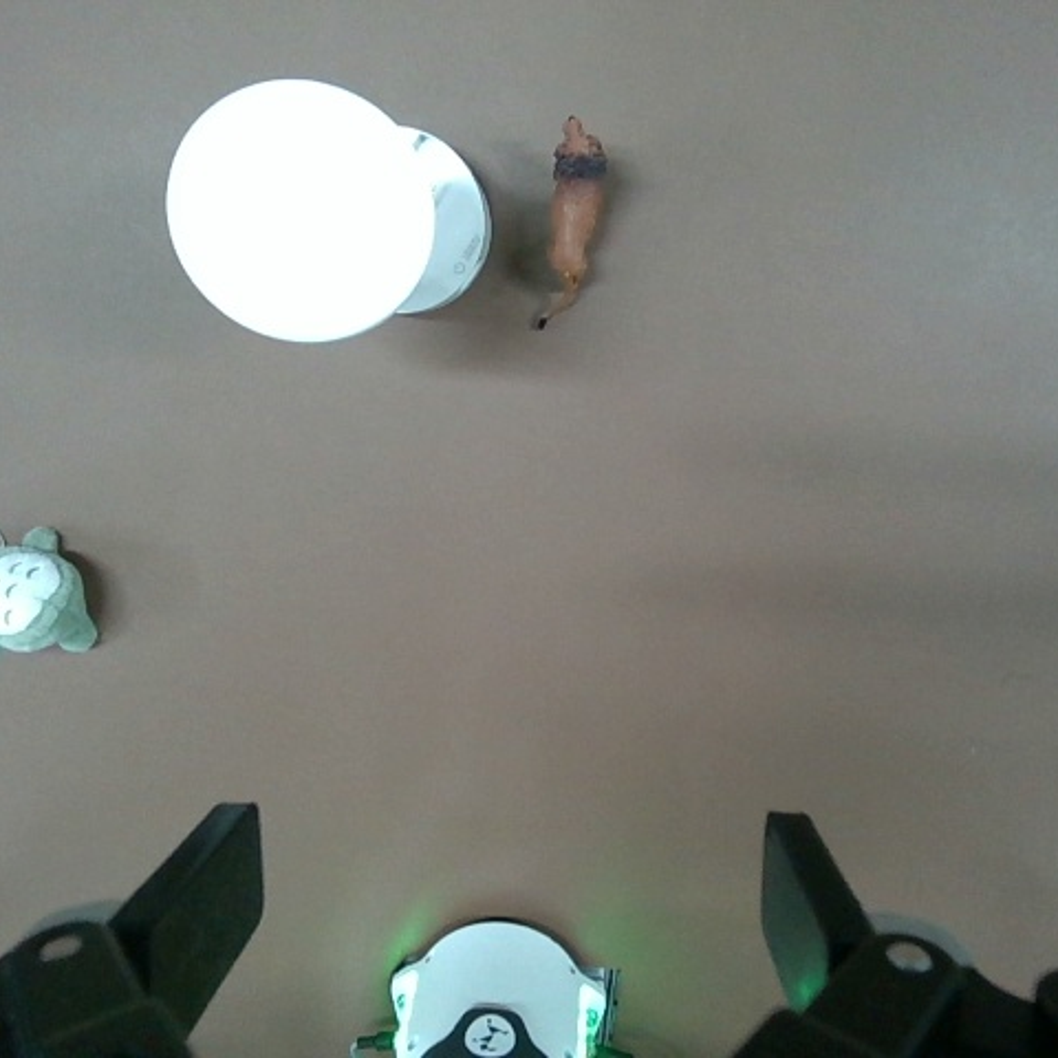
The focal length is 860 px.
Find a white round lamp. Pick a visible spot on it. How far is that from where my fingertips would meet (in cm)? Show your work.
Where the fingertips would meet: pixel (513, 861), depth ≈ 16.4 cm
White round lamp: pixel (322, 219), depth ≈ 37.9 cm
Forward = object depth - fingertip depth = 37.9 - 16.4 = 21.5 cm
Right of the fingertips ≈ -9.8 cm
Down from the fingertips ≈ -20.4 cm
Distance = √(forward² + right² + down²) = √(21.5² + (-9.8)² + (-20.4)²) = 31.2 cm
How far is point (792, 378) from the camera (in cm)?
61.4
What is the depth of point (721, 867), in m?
0.719
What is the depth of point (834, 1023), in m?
0.087
